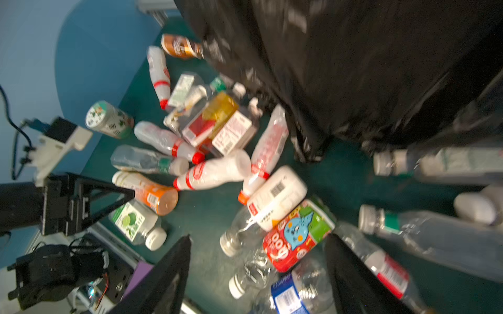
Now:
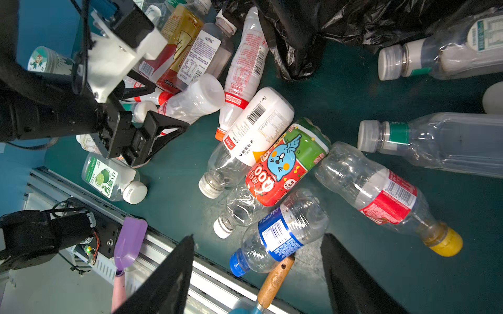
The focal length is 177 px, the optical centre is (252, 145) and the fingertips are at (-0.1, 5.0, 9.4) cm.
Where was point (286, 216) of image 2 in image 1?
[297, 284]
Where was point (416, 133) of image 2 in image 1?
[405, 224]
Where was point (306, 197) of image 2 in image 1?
[315, 268]
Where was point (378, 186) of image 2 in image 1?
[376, 267]
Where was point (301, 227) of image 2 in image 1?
[311, 297]
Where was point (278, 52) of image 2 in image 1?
[297, 141]
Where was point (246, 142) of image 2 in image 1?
[267, 211]
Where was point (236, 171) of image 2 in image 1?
[255, 234]
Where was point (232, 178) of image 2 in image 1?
[250, 239]
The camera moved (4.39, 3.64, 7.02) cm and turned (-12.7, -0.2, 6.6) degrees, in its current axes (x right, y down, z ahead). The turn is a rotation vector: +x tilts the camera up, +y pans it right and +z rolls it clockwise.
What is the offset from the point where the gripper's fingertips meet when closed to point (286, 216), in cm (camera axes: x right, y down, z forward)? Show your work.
In image 1: (297, 284)
Lens distortion: small
Without the rotation = (297, 284) rotated by (12.7, 0.2, -6.6) degrees = (304, 224)
Parallax in x = 304 - 286 = 18 px
Pixels from centre = 304 - 252 = 52 px
Depth = (focal length · move right - pixels from centre · move ahead) / parallax = (177 · 4.39 - 52 · 7.02) / 18 = (777.03 - 365.04) / 18 = 411.99 / 18 = 22.9 cm
Right of the camera ≈ 4.4 cm
Down from the camera ≈ 8.6 cm
From the fingertips = (right, down, depth) - fingertips = (4.4, 8.6, 22.9) - (-0.1, 5.0, 9.4) = (4.5, 3.6, 13.5) cm
If I closed now, would that point be between the fingertips? no
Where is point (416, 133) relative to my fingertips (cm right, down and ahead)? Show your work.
In image 1: (405, 224)
Lens distortion: small, but non-square pixels can throw off triangulation
Depth by eye ≈ 20.3 cm
Right of the camera ≈ 18.9 cm
Down from the camera ≈ -1.2 cm
From the fingertips = (right, down, depth) - fingertips = (18.9, -1.2, 20.3) - (-0.1, 5.0, 9.4) = (19.0, -6.2, 10.9) cm
If I closed now, would that point be between the fingertips? no
